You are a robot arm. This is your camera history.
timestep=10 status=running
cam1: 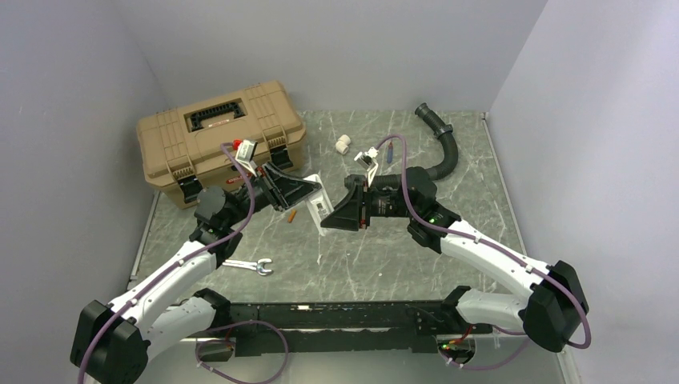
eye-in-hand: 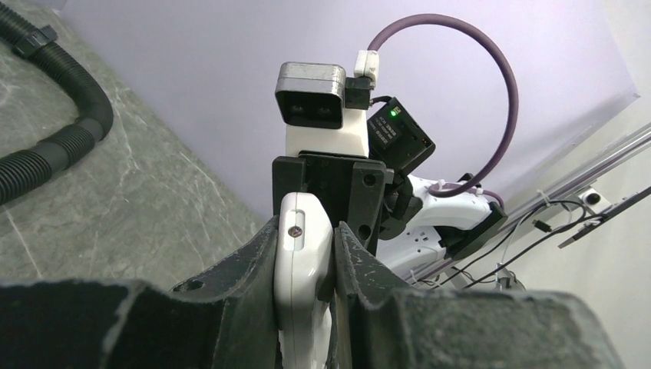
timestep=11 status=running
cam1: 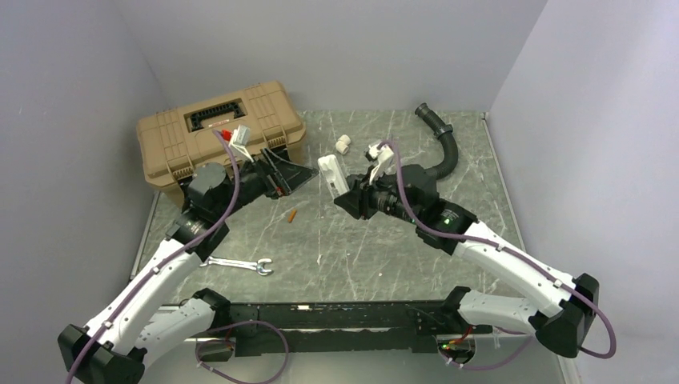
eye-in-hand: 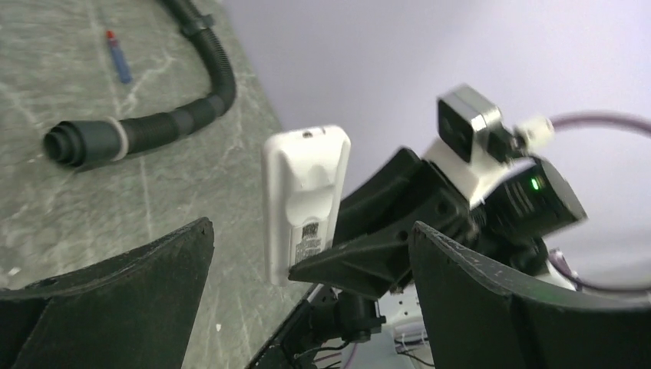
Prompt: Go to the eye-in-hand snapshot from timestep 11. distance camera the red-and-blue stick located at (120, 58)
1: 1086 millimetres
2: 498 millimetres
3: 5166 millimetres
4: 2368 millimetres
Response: 2

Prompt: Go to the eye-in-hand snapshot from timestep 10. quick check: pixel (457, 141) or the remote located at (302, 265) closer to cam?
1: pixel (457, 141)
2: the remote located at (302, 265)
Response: 2

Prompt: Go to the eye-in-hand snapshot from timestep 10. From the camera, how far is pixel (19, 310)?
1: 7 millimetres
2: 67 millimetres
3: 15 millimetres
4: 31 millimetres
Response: 4

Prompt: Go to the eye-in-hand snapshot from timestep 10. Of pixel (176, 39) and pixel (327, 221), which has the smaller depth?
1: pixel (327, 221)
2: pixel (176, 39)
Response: 1

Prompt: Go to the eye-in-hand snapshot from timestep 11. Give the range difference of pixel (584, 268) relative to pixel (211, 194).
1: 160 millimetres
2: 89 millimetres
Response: 1

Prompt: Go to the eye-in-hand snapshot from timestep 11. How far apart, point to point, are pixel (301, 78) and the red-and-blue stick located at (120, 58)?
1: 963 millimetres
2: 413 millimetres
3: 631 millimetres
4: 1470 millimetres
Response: 2

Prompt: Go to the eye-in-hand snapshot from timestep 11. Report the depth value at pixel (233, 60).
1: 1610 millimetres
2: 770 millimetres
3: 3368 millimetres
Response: 2

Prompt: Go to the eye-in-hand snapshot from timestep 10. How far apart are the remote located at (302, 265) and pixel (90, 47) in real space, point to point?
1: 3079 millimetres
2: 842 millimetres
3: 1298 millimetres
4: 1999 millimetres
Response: 2

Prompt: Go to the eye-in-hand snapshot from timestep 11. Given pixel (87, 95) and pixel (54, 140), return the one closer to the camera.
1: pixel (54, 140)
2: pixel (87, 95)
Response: 1

